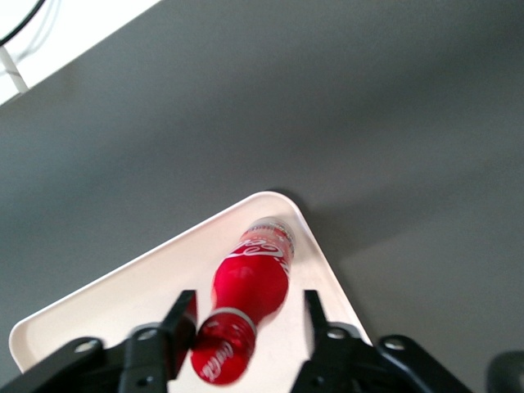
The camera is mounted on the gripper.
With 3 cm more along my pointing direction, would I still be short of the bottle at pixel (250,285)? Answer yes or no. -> no
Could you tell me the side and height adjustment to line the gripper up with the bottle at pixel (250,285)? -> The move is 0.1 cm right and 0.5 cm up.
